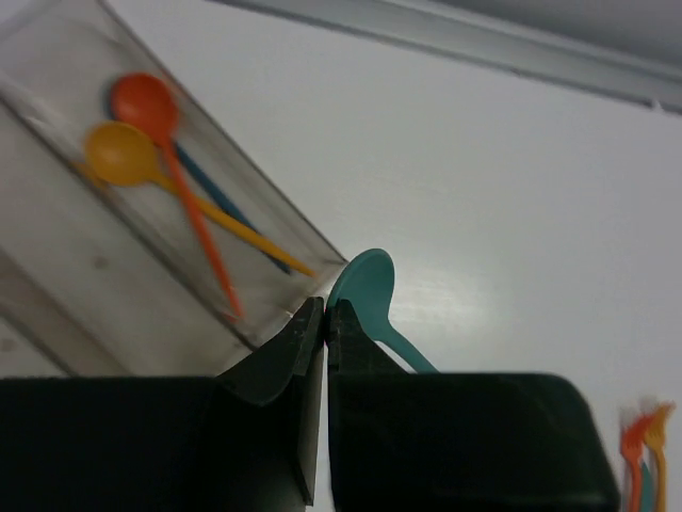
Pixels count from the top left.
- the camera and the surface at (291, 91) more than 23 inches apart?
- no
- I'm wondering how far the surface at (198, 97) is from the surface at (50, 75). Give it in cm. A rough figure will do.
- I'd say 10 centimeters.
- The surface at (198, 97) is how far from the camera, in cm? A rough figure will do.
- 30 centimeters.
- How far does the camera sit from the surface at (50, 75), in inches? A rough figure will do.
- About 11 inches from the camera.
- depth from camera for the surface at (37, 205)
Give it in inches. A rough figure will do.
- About 11 inches.
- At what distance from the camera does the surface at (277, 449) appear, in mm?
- 67 millimeters from the camera.
